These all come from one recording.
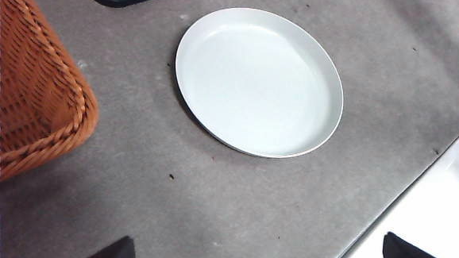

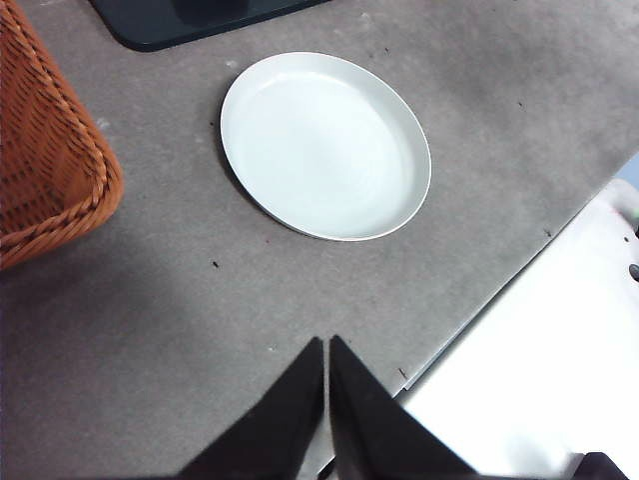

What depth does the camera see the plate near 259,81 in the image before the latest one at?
The camera is 15.7 inches from the plate near 259,81 in the image before the latest one.
